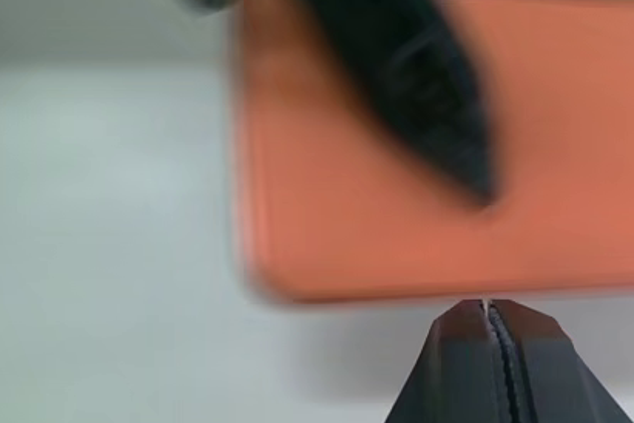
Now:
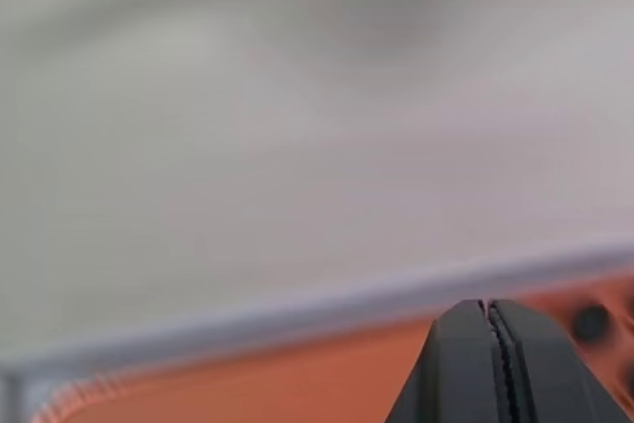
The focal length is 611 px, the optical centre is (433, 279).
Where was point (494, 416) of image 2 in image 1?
on the gripper
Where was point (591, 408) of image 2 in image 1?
on the gripper
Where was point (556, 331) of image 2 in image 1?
on the gripper
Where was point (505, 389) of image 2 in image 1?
on the gripper
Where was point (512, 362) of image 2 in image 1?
on the gripper
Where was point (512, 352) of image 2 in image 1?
on the gripper
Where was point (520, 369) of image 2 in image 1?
on the gripper
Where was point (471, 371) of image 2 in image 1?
on the gripper
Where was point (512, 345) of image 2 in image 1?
on the gripper
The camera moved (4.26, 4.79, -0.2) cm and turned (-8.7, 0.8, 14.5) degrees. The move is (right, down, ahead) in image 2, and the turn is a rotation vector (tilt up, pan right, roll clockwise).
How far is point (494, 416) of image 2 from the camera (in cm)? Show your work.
Match in image 1: it moves with the camera, so can't triangulate
Estimated depth: about 6.7 cm
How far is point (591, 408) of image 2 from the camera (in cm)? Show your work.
Match in image 1: it moves with the camera, so can't triangulate
Estimated depth: about 6.7 cm
